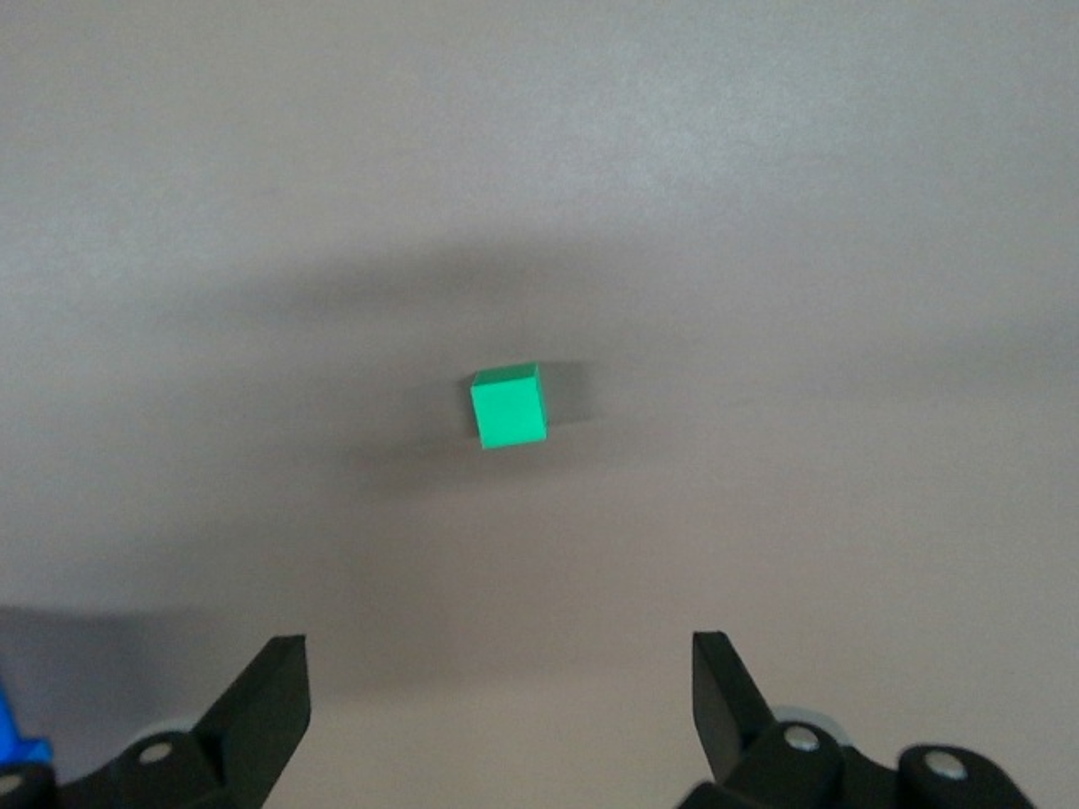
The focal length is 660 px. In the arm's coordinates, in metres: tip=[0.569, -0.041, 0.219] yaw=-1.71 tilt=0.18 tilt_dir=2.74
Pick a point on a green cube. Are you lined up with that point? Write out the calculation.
Green cube: at (509, 407)
Where the gripper would land: (537, 413)
Error right in the picture ~ -0.015 m
Error up in the picture ~ 0.003 m
Picture right, in the arm's axes = (cos(yaw), sin(yaw)) = (cos(-1.71), sin(-1.71)) = (-0.139, -0.990)
Picture up, in the arm's axes = (-sin(yaw), cos(yaw)) = (0.990, -0.139)
Move = error right * picture right + error up * picture up = -0.015 * (-0.139, -0.990) + 0.003 * (0.990, -0.139) = (0.005, 0.014) m
New position = tip + move = (0.569, -0.041) + (0.005, 0.014) = (0.574, -0.027) m
Length of the move = sqrt(0.005**2 + 0.014**2) = 0.015 m
Lined up (within 0.02 m)? 0.015 < 0.02, so yes
